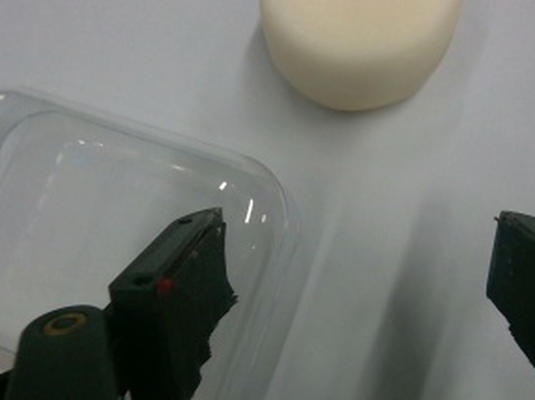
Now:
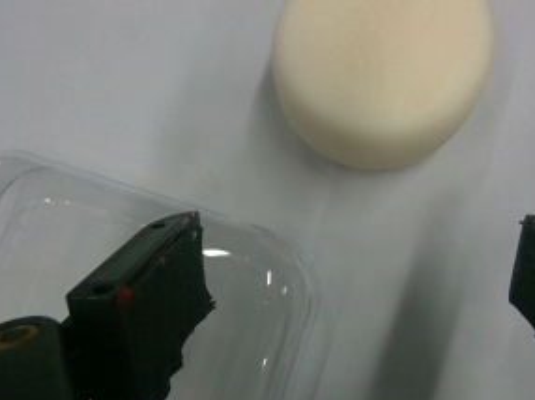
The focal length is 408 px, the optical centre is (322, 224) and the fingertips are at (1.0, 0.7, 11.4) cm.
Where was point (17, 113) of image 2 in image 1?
[22, 52]
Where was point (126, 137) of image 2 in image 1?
[130, 77]
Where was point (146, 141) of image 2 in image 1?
[150, 81]
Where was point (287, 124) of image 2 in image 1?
[273, 65]
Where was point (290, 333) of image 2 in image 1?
[269, 264]
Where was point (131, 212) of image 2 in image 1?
[134, 147]
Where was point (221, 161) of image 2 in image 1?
[219, 100]
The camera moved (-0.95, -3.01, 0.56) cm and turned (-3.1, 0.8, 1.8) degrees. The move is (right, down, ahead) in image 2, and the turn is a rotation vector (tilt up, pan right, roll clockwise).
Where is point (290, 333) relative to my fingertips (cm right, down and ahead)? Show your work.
Match in image 1: (269, 264)
Lens distortion: small
Corrected for the turn = (269, 264) rotated by (3.1, -0.8, -1.8) degrees = (264, 244)
Disparity in y = 244 - 333 = -89 px
Pixels from centre = 244 - 224 = 20 px
Depth = (focal length × move down - pixels from centre × move ahead) / disparity = (408 × (-3.01) - 20 × 0.56) / (-89) = (-1228.08 - 11.2) / (-89) = -1239.28 / (-89) = 13.9 cm
Right of the camera = (x - centre x) × depth / focal length = (290 - 322) × 13.9 / 408 = -1.1 cm
Down from the camera = (y - centre y) × depth / focal length = (333 - 224) × 13.9 / 408 = 3.7 cm
Offset = (right, down, depth) - fingertips = (-1.1, 3.7, 13.9) - (1.0, 0.7, 11.4) = (-2.1, 3.0, 2.5) cm
Would the fingertips close on that exact spot? no
